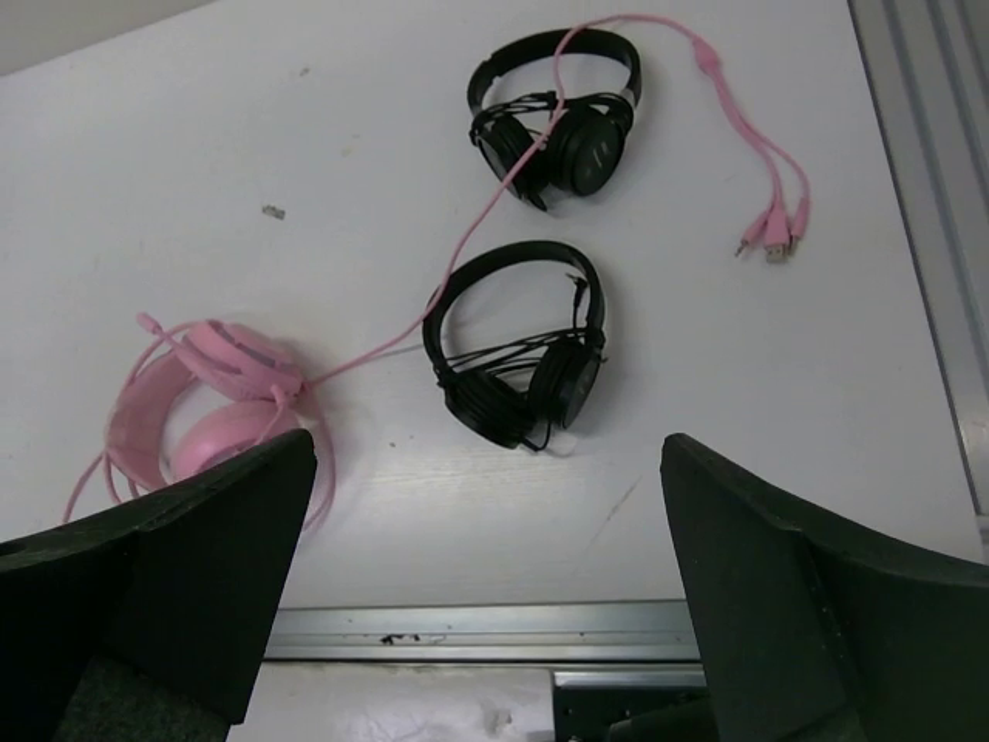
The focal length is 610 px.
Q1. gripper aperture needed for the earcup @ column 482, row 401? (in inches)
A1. Approximately 1.6 inches.

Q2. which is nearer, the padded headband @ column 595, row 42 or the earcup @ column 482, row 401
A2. The earcup.

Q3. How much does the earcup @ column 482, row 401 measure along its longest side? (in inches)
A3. Approximately 2.8 inches.

